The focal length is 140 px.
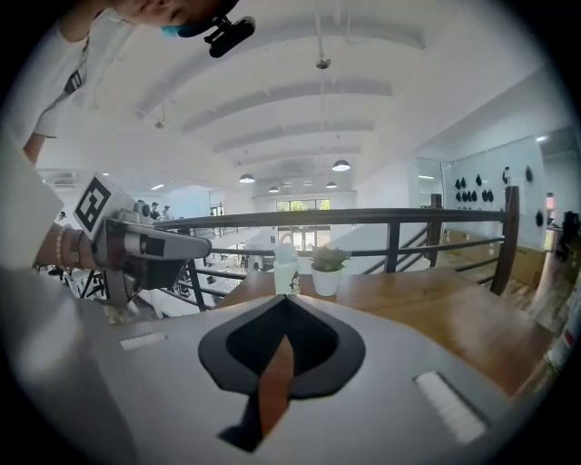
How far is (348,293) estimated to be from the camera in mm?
420

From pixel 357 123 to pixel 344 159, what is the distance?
1.848m

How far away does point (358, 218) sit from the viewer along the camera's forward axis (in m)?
0.640

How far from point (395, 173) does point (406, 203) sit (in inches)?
34.34

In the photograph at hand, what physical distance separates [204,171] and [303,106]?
3.880m

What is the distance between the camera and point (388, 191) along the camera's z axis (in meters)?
3.272

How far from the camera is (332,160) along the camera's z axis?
16.561ft

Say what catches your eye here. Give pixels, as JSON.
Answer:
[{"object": "narrow brown-tinted strip", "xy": [275, 386]}]

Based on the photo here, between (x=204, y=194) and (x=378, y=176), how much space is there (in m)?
6.447

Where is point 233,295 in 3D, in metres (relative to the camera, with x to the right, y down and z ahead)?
(-0.195, 0.238, 0.449)

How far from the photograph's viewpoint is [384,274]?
0.508m

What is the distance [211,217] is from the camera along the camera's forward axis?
0.827 metres

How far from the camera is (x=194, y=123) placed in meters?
2.789

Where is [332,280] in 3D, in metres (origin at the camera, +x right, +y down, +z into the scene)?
(0.140, 0.159, 0.406)

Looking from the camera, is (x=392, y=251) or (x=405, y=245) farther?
(x=405, y=245)

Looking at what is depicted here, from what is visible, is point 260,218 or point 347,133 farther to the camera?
point 347,133

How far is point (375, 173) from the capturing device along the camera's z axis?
149.79 inches

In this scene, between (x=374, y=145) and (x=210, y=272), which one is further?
(x=374, y=145)
